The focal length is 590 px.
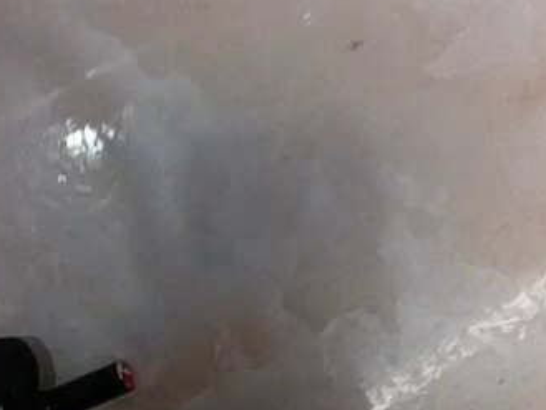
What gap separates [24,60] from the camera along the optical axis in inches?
3.93

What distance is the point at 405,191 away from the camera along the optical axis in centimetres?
11.2

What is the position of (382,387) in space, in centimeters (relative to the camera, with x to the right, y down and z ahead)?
(2.2, 3.7, 11.3)

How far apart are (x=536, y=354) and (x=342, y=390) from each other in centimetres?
4.6

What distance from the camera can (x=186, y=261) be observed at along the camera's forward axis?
106 mm

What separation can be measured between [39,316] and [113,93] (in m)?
0.043

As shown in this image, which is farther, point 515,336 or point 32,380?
point 515,336

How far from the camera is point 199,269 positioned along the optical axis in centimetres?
10.7

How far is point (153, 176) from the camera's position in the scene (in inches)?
4.12

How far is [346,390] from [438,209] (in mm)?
40

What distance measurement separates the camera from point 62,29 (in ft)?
0.330

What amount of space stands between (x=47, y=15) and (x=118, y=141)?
28 mm

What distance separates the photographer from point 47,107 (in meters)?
0.101

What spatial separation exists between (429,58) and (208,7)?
44 mm

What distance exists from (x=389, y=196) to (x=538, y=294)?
41mm

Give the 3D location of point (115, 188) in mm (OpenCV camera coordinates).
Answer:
(-28, -3, 104)

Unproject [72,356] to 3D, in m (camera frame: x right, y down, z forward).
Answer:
(-0.038, 0.028, 0.104)

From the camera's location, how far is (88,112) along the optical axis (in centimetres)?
10.2

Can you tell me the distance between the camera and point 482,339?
0.381ft
